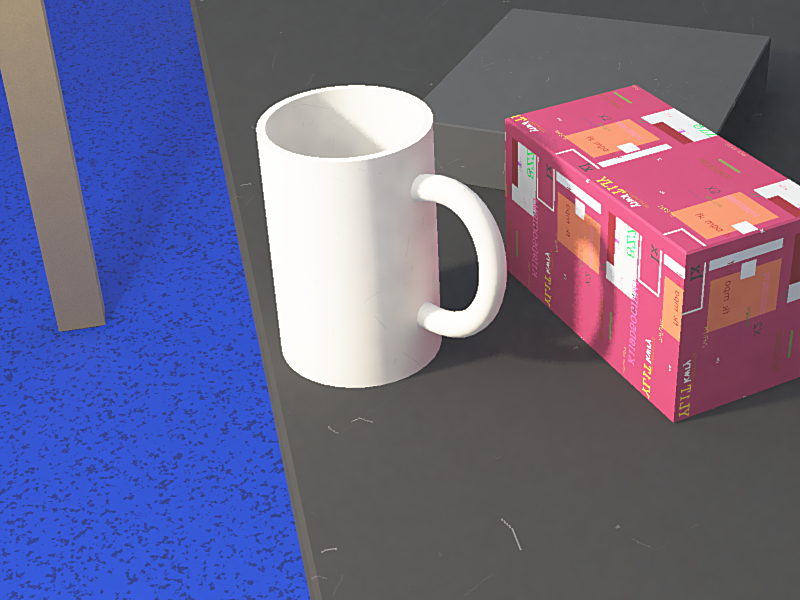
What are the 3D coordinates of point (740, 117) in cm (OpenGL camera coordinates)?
(17.1, 9.2, -68.4)

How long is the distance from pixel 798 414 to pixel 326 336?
179mm

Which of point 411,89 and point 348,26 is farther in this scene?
point 348,26

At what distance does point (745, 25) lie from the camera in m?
0.825

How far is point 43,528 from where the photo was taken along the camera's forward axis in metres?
1.667

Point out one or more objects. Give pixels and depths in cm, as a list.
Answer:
- box (657, 246): 48.1 cm

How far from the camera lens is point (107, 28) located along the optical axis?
307.0 centimetres

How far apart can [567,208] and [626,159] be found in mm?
30

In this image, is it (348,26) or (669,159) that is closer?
(669,159)

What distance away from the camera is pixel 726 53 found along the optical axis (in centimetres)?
71.2

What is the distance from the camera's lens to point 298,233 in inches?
19.80

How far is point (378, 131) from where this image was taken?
541mm

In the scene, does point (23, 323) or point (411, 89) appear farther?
point (23, 323)

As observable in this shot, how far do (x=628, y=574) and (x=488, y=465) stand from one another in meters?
0.071

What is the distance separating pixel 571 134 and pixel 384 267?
0.328 feet

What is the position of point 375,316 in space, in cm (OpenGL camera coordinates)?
(-0.9, -0.6, -51.7)

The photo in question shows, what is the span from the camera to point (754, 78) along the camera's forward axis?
2.304ft

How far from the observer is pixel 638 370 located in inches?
20.40
